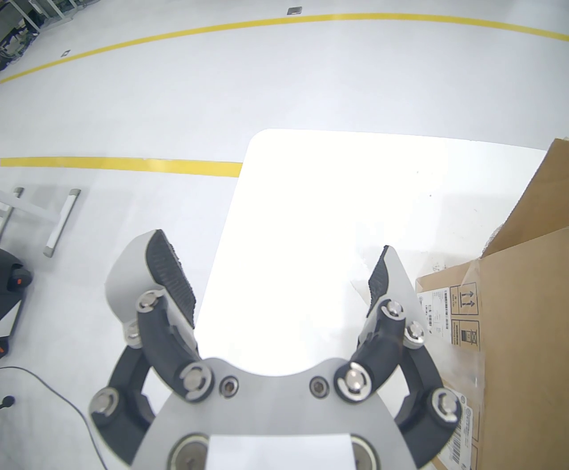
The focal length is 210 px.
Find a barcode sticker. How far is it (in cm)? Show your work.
Position in the image: (433, 302)
Edge pixels: (433, 290), (435, 334)
Size in the image = √((435 - 433)² + (334 - 290)²) = 44 px
True size ≈ 5.7 cm
Distance = focal length · true size / size in the image = 210 · 5.7 / 44 = 27.2 cm
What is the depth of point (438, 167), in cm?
40.9
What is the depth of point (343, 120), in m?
1.232
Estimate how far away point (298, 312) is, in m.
0.370
